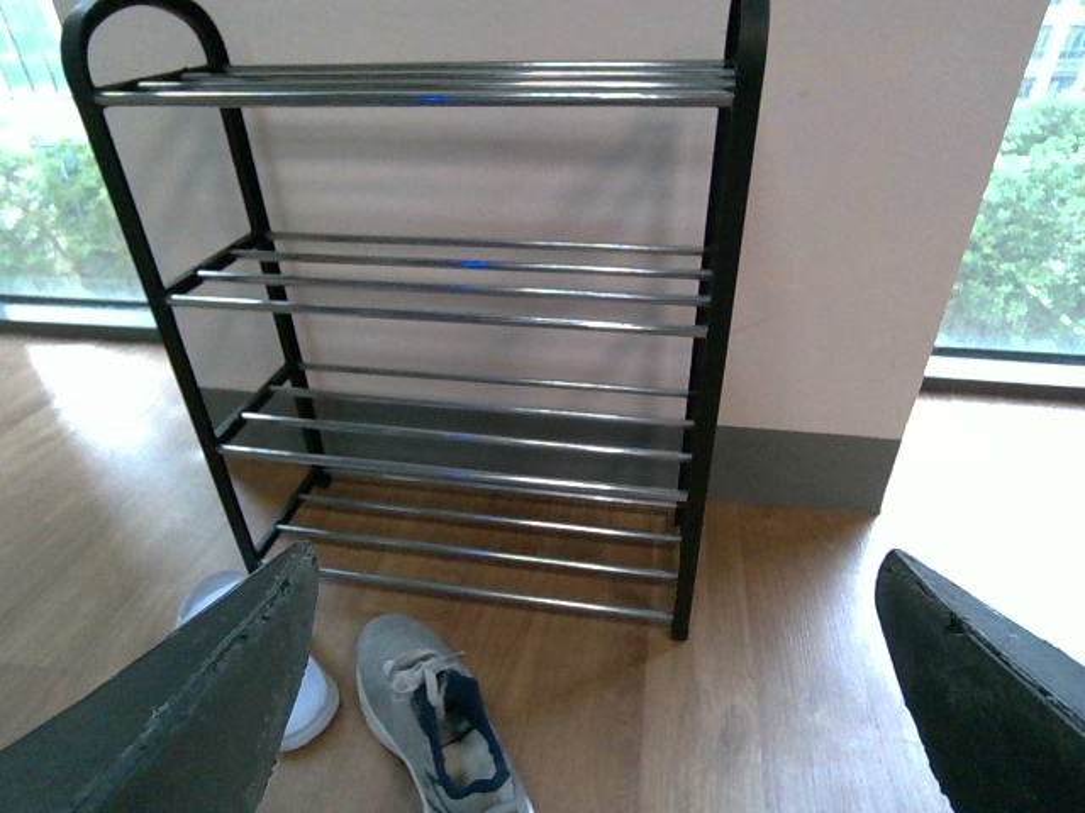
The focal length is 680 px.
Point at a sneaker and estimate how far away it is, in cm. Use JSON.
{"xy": [433, 730], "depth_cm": 59.9}
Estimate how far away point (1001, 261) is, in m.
1.087
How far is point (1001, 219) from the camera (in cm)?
105.4
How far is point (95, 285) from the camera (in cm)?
142.6
